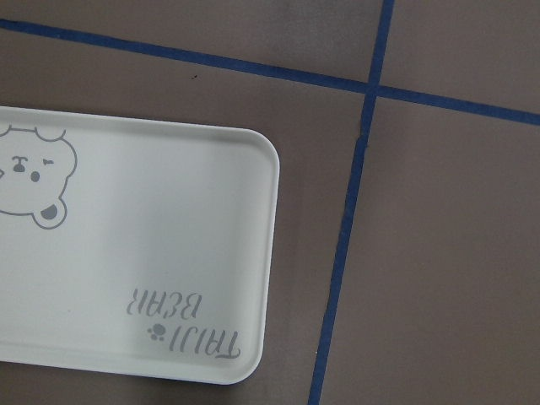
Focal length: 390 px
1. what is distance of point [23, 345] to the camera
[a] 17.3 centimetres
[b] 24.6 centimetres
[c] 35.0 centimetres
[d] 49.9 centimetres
[c] 35.0 centimetres
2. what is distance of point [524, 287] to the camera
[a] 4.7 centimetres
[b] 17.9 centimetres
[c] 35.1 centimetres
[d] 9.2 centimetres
[c] 35.1 centimetres
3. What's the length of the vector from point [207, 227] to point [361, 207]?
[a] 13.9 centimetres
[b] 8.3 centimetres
[a] 13.9 centimetres
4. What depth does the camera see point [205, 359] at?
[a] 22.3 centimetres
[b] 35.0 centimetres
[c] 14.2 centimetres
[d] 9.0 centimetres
[b] 35.0 centimetres
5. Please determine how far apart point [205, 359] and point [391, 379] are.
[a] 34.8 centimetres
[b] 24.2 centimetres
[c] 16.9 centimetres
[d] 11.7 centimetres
[c] 16.9 centimetres
